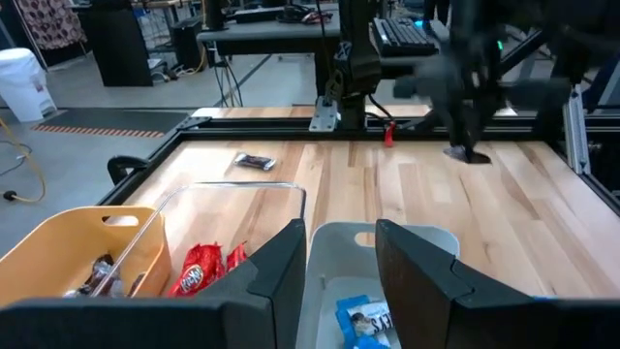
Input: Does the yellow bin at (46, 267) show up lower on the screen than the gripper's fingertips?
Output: yes
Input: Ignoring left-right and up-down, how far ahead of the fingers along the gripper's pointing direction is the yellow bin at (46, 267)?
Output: around 194 mm
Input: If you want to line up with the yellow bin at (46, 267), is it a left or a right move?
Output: left
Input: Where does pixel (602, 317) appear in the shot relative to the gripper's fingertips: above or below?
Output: below
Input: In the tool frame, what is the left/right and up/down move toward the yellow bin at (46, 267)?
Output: left by 309 mm, down by 157 mm
